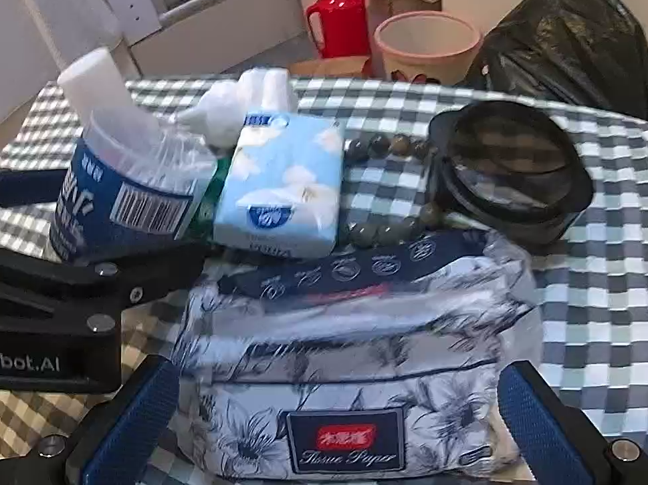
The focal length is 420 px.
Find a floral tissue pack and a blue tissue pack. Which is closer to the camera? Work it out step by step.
Floral tissue pack: pixel (364, 364), depth ≈ 12.1 cm
Blue tissue pack: pixel (278, 204), depth ≈ 16.7 cm
Depths: 12.1 < 16.7
Closer: floral tissue pack
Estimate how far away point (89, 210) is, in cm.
13.4
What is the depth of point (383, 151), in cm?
22.5
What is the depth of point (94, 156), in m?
0.13
